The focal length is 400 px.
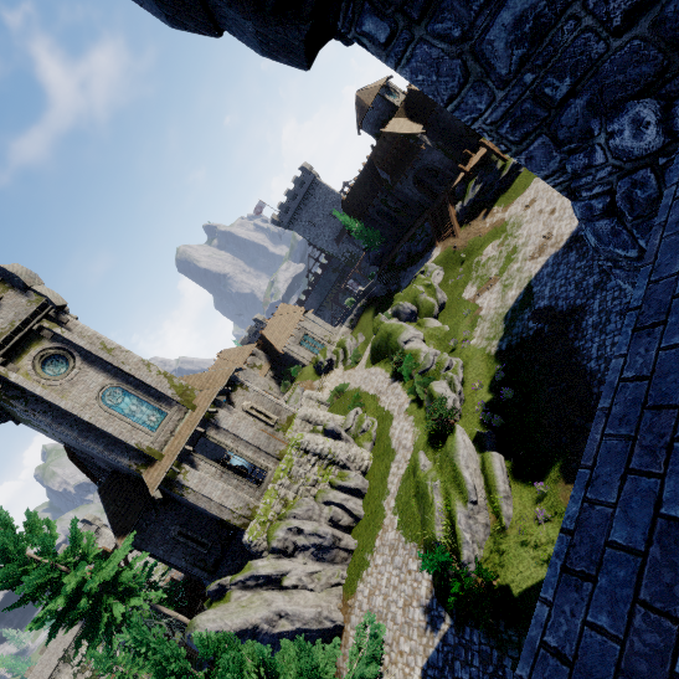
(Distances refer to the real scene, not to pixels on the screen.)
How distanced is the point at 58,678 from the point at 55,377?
68120mm

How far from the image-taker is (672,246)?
8.97 ft

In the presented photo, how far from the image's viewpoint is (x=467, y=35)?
4.58m

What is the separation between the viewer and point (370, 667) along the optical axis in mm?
13103

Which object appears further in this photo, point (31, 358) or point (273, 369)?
point (273, 369)

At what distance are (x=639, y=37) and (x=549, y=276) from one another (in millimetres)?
21745

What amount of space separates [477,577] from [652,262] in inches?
568

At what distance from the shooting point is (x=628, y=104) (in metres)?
4.52

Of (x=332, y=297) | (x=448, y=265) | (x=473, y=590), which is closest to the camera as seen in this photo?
(x=473, y=590)

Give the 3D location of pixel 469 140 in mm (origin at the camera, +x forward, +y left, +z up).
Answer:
(42641, -13721, 20941)

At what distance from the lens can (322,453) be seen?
83.1 feet

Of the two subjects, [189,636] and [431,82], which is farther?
[189,636]

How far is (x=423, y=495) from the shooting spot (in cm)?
1811

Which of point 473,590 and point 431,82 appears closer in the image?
point 431,82

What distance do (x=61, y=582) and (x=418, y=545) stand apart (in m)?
16.4

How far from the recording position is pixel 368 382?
33.9 metres

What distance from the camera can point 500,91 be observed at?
4.88 metres

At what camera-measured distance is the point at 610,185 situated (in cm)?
493

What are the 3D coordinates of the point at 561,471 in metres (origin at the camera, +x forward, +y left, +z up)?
(15.85, -8.70, -5.18)

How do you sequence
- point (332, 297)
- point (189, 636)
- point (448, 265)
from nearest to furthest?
point (189, 636)
point (448, 265)
point (332, 297)

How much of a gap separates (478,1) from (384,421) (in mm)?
25241

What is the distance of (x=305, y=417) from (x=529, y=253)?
1944 cm

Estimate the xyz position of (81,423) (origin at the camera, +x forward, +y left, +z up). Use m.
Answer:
(21.66, 14.42, -4.73)
